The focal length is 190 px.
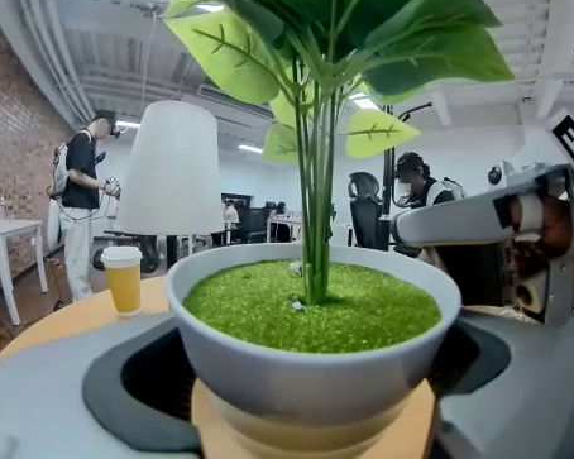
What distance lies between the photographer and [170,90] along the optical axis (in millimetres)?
2300

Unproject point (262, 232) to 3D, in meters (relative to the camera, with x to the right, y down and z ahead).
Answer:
(-0.335, 0.036, 2.614)

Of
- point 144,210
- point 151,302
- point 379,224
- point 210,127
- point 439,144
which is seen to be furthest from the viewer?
point 439,144

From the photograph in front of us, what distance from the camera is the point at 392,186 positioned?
2.252 feet

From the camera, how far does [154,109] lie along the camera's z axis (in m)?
0.182

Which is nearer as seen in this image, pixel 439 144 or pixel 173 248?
pixel 173 248

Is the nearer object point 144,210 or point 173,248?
point 144,210

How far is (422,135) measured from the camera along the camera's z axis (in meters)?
2.767

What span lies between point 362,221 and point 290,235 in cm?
314.3

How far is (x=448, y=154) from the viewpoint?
2505mm

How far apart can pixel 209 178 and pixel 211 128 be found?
0.239 ft

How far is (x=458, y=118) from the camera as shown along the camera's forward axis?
7.365ft

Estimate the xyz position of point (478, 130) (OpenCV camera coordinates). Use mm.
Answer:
(3158, -1605, 2045)

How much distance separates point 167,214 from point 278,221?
382.8 cm

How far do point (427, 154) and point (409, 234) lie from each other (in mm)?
3818

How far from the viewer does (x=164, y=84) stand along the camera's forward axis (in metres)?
2.326

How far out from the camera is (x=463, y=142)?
2.275m

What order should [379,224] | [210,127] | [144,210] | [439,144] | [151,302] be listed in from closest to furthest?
[144,210] < [210,127] < [151,302] < [379,224] < [439,144]

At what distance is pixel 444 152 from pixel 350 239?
7.800 ft

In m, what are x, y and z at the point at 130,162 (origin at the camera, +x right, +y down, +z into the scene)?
(-0.177, -0.071, 0.180)

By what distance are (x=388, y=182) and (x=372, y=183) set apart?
0.387m

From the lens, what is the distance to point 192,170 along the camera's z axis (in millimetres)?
213

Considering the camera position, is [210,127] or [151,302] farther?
[151,302]
